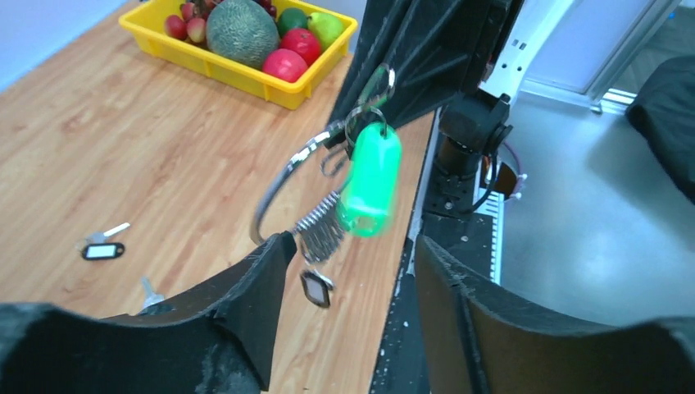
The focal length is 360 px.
A point further along the ray from the green tag at (365,207) past the black-tagged key at (109,250) lies on which side of the black-tagged key at (109,250), right or left?
left
To switch this shot from landscape to portrait, suppose you rotate it a quarter turn to the right, clockwise. Would the black-tagged key at (109,250) then sit below or above the green tag at (365,207)?
above
